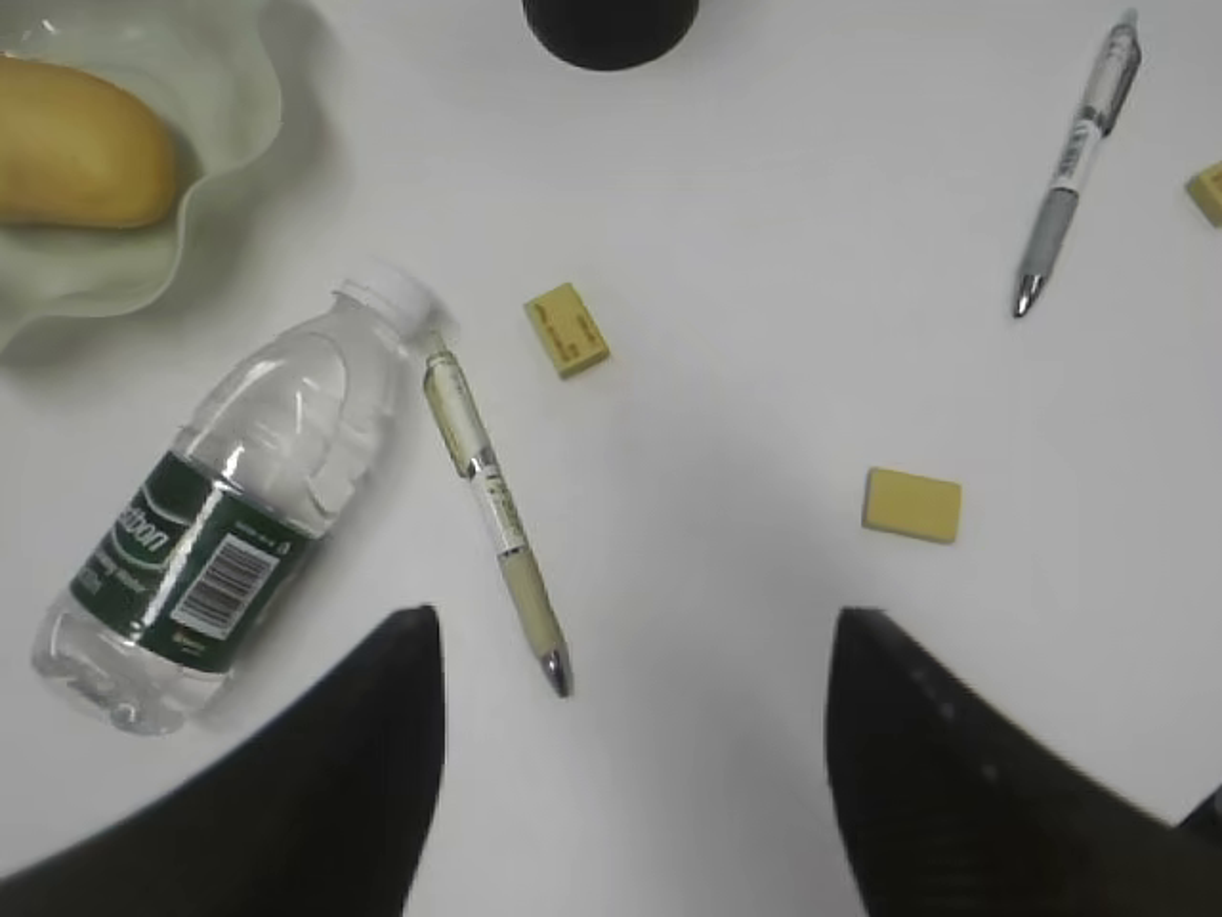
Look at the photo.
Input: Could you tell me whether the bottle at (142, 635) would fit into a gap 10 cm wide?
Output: yes
